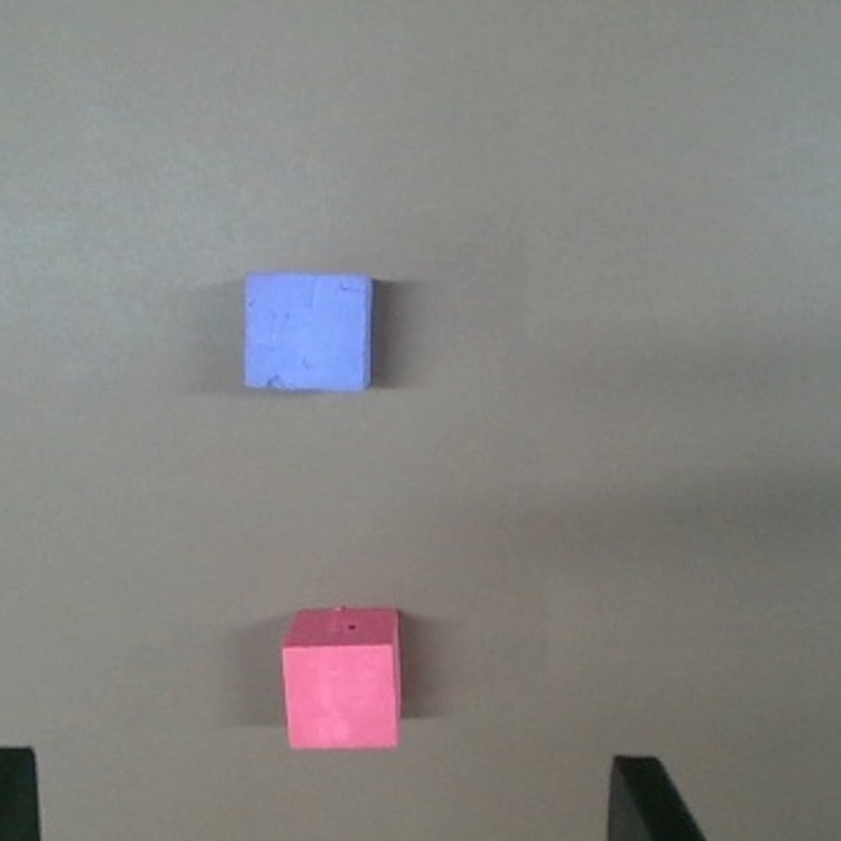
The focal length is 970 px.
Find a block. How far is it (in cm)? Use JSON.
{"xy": [341, 652], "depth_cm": 51.9}
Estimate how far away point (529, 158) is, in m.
0.532
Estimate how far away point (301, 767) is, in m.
0.594
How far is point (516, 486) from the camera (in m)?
0.561
